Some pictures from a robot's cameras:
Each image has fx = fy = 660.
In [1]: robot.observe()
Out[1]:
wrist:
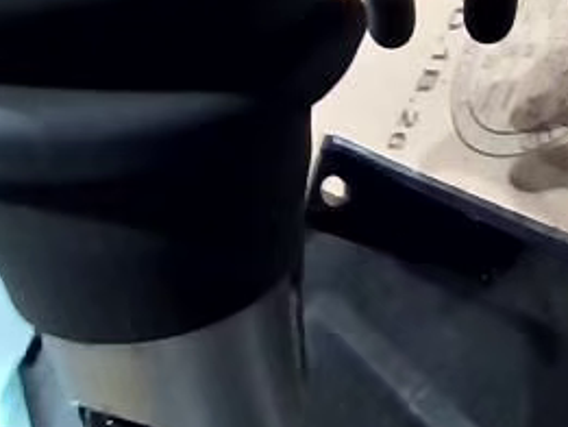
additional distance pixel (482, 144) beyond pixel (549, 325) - 3.3 centimeters.
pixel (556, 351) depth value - 15.3 centimeters.
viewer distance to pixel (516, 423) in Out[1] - 15.7 centimeters.
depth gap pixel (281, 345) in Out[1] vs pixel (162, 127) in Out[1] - 2.3 centimeters.
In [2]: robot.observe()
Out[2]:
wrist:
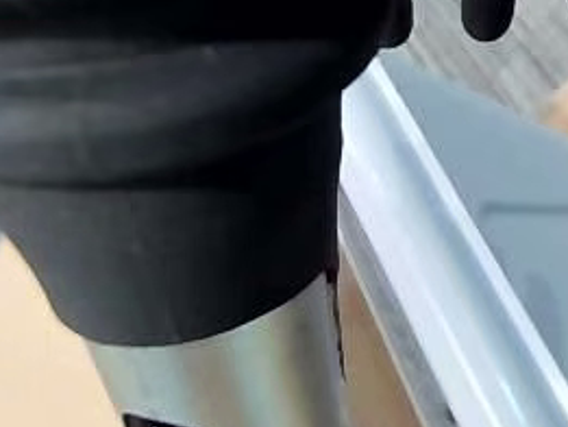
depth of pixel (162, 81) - 5.6 centimeters.
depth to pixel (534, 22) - 72.6 centimeters.
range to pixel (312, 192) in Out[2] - 7.0 centimeters.
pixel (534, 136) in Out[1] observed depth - 17.3 centimeters.
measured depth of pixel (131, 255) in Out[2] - 6.5 centimeters.
